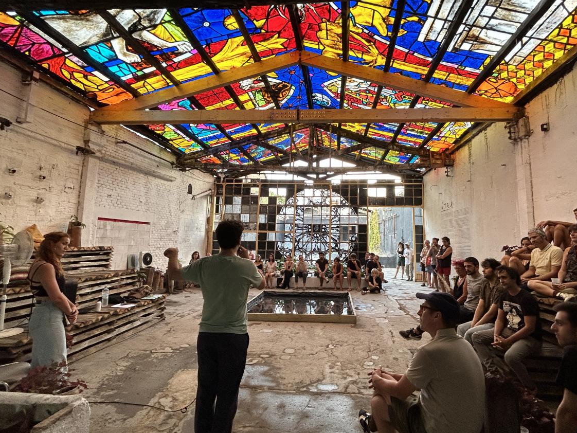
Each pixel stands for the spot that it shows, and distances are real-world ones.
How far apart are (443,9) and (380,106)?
13.2 feet

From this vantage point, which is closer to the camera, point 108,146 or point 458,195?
point 108,146

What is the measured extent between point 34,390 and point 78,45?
16.4ft

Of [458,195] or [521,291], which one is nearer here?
[521,291]

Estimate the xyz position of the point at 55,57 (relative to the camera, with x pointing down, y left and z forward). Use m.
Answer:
(-2.57, 3.71, 5.23)

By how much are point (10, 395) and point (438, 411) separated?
78.1 inches

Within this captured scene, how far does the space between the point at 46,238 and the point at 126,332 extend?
2766mm

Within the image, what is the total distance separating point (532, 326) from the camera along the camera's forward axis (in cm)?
275

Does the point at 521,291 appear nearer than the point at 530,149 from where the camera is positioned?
Yes

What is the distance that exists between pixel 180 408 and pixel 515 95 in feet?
24.8

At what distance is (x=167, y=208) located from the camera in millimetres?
10358

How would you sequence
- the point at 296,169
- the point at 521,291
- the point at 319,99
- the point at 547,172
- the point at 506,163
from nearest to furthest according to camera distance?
the point at 521,291, the point at 547,172, the point at 506,163, the point at 319,99, the point at 296,169

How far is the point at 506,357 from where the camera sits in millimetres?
2790

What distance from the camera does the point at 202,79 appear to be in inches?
258

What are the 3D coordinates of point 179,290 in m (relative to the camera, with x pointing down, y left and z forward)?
(2.19, 3.19, 9.74)

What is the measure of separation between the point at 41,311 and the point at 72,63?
4.57 meters

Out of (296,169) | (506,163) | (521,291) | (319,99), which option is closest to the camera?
(521,291)

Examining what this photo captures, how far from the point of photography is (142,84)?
6.42 m

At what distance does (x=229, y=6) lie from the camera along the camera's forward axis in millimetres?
3063

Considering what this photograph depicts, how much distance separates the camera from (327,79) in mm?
7210

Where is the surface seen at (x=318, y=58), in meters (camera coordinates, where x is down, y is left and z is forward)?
(-3.28, -0.63, 6.21)

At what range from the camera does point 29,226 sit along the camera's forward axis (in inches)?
217

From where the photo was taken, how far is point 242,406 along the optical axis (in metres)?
2.86
